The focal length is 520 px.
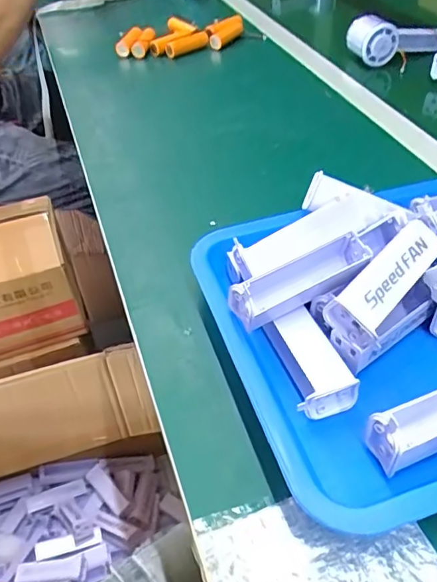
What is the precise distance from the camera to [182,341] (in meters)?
0.395

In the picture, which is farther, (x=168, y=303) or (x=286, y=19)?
(x=286, y=19)

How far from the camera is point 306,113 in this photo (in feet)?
2.262

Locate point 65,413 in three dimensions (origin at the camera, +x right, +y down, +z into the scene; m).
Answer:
(-0.238, 0.192, 0.825)

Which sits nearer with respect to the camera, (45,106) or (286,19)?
(45,106)

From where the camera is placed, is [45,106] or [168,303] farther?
[45,106]

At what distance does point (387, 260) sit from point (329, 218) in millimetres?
71

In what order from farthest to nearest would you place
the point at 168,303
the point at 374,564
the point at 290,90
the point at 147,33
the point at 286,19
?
the point at 286,19 → the point at 147,33 → the point at 290,90 → the point at 168,303 → the point at 374,564

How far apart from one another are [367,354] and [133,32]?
78.3 centimetres

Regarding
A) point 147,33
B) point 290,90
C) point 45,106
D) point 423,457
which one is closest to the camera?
point 423,457

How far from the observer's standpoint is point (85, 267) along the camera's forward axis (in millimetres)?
1321

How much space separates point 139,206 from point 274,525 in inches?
13.72

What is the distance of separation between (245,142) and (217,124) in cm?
4.6

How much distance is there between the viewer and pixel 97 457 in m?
0.973

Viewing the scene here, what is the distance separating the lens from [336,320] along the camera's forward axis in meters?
0.347

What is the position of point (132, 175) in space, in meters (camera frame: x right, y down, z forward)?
(-0.095, -0.127, 0.579)

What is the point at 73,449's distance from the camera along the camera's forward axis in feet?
2.858

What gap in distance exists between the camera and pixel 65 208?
1129 mm

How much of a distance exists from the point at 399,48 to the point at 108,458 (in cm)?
86.2

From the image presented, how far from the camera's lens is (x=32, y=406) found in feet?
2.632

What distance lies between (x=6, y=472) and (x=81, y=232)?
1.825ft

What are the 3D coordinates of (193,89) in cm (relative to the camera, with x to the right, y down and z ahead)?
(-3.4, -27.1, 70.2)

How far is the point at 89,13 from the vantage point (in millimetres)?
1219
